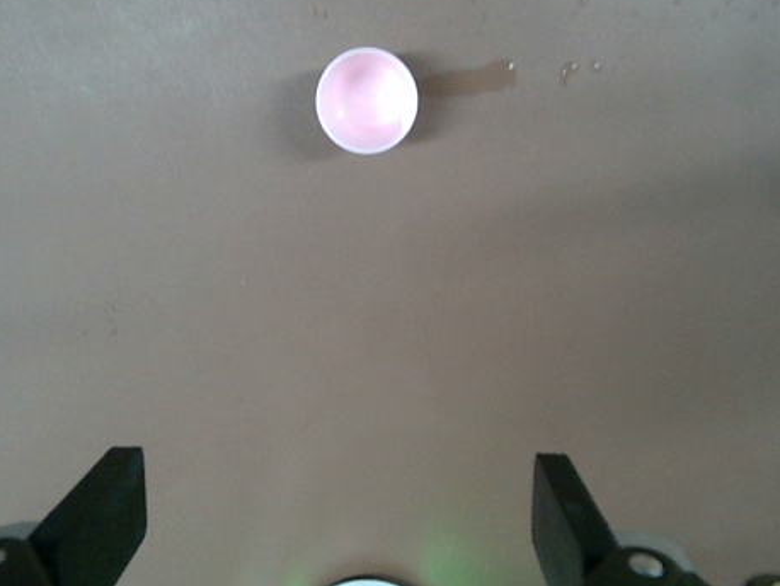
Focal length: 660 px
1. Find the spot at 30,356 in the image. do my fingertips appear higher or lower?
lower
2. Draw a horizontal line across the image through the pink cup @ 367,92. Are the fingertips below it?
yes
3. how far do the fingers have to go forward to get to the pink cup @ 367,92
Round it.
39 cm
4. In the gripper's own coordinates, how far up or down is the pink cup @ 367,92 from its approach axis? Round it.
up: 15 cm
